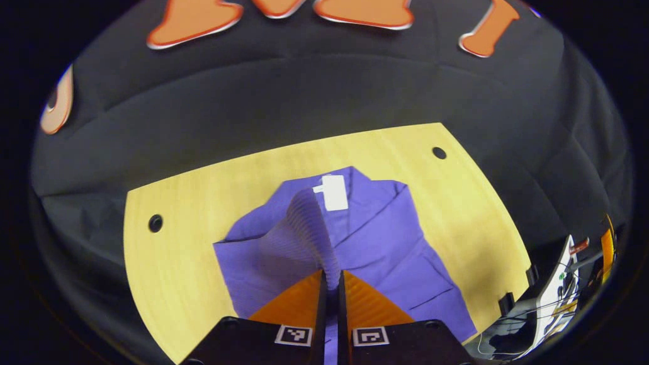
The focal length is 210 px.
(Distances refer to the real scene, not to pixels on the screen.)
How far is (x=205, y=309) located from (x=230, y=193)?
303mm

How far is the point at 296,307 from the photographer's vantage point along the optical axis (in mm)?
87

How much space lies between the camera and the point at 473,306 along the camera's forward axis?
285 mm

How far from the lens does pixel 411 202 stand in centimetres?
42.0

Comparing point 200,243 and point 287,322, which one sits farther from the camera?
point 200,243

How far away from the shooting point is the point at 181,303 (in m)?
0.266

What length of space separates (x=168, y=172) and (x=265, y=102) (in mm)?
345

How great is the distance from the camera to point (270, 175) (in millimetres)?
464

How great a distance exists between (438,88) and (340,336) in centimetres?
51.7

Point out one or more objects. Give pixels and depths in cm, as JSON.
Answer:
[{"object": "purple garment", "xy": [388, 253], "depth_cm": 34.8}, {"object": "wooden table", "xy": [180, 260], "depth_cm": 32.6}]

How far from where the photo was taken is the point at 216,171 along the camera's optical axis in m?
0.463

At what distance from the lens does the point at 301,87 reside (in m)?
0.337

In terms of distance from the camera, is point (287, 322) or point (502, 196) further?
point (502, 196)

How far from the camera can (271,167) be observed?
47.7cm

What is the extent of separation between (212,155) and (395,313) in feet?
1.652

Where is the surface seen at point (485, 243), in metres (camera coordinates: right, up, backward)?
(0.418, -0.176, -0.378)

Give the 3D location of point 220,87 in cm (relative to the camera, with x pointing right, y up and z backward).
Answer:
(-17.6, 18.3, -27.3)

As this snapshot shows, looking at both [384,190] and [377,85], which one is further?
[384,190]
